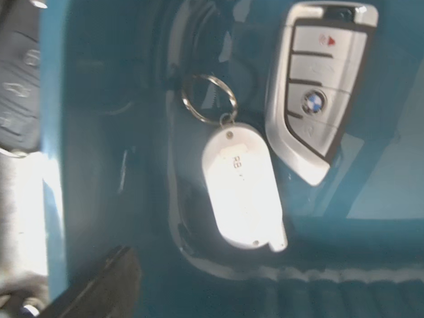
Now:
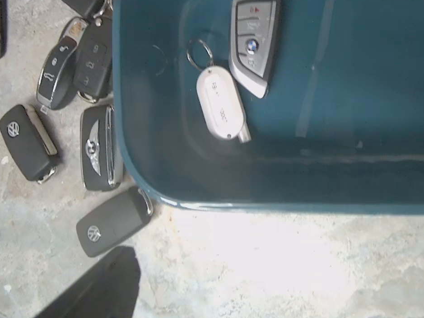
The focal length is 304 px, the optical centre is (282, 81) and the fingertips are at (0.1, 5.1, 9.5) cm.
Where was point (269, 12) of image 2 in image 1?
[350, 49]
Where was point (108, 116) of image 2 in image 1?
out of view
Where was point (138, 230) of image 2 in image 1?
out of view
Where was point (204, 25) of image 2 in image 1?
[222, 46]
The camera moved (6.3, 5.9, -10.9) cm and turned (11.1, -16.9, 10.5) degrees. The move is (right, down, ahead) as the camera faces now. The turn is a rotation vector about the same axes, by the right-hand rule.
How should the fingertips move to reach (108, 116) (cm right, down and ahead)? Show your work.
In image 1: out of view, so can't triangulate
Depth ≈ 25.8 cm
Right of the camera ≈ -14.8 cm
Down from the camera ≈ 2.8 cm
Offset = (right, down, depth) - fingertips = (-14.8, 2.8, 25.8) - (0.1, 5.1, 9.5) = (-14.9, -2.3, 16.3) cm
Between the fingers? no
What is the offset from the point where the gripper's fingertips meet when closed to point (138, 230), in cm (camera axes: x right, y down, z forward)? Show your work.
In image 1: out of view, so can't triangulate
Depth ≈ 25.2 cm
Right of the camera ≈ -11.9 cm
Down from the camera ≈ 11.5 cm
Offset = (right, down, depth) - fingertips = (-11.9, 11.5, 25.2) - (0.1, 5.1, 9.5) = (-12.0, 6.4, 15.7) cm
Between the fingers? no
